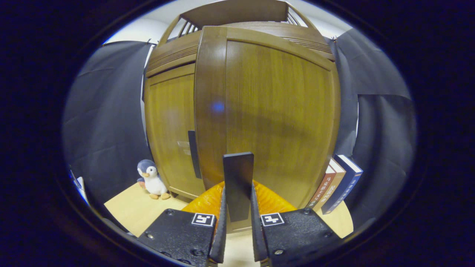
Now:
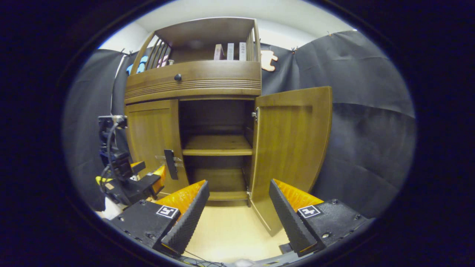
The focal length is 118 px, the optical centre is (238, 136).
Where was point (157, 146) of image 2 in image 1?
[180, 126]
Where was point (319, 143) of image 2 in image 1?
moved
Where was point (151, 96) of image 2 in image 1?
[177, 61]
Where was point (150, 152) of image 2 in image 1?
[172, 136]
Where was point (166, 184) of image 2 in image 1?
[190, 182]
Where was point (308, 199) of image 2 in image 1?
on the gripper
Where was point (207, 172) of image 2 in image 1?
hidden
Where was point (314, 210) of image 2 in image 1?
on the gripper
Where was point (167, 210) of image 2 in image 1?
on the gripper
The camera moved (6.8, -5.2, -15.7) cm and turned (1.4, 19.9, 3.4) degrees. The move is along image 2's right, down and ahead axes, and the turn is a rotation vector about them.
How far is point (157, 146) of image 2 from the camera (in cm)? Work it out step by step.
Same point in image 1: (180, 126)
Lens distortion: too large to triangulate
Depth by eye ≈ 38.1 cm
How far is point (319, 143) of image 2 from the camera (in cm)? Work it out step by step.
Same point in image 1: it moved, so can't triangulate
Depth by eye ≈ 15.4 cm
